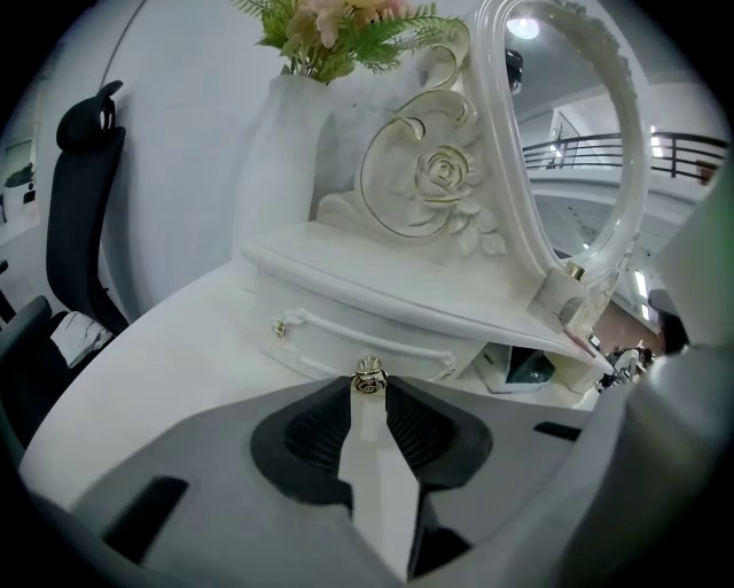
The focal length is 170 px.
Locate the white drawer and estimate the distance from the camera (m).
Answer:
(343, 334), 0.119 m

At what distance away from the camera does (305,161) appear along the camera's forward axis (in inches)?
6.02

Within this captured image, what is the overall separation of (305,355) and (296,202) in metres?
0.156

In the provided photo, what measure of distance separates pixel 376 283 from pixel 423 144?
172 millimetres

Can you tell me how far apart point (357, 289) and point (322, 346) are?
0.197ft

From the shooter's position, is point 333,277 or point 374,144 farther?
point 374,144

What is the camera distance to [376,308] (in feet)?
0.297

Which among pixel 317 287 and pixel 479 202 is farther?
pixel 479 202

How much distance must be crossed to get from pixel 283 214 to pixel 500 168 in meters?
0.251

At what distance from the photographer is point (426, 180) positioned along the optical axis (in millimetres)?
156

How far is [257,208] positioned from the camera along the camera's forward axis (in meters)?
0.152

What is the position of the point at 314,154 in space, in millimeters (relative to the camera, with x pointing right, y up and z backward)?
(-58, 154, -159)

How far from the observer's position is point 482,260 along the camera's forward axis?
8.37 inches

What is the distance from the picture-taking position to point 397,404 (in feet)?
0.291

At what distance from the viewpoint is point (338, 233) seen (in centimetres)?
18.9

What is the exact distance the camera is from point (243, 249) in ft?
0.301

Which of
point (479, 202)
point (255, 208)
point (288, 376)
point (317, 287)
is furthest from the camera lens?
point (479, 202)

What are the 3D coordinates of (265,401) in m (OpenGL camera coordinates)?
(-0.047, -0.051, -0.067)

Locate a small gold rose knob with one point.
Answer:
(369, 376)
